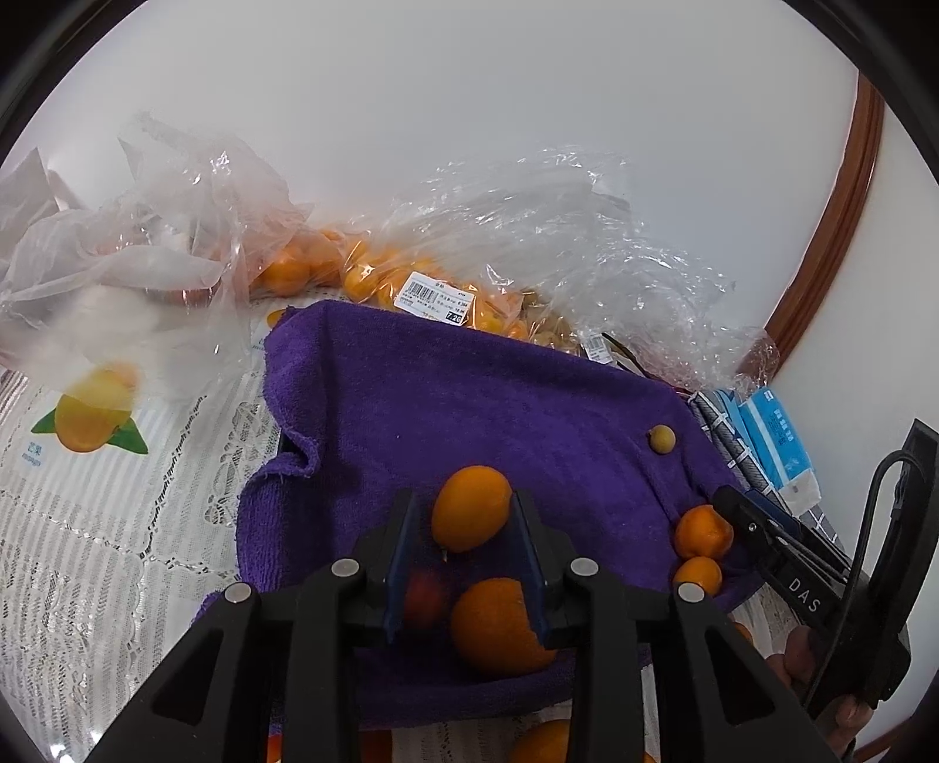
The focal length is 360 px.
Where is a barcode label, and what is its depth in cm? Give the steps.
Position in the image: (425, 297)
Opposite edges: (401, 288), (466, 312)
Size in pixels = √((466 - 401)² + (312 - 288)²) = 69 px
Real size ≈ 5.7 cm
Distance from the camera = focal length × real size / size in pixels = 360 × 5.7 / 69 = 29.7 cm
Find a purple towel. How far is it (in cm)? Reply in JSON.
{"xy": [382, 401], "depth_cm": 20.5}
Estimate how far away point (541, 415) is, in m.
0.256
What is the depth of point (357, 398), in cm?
19.8
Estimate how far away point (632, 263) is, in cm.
36.5
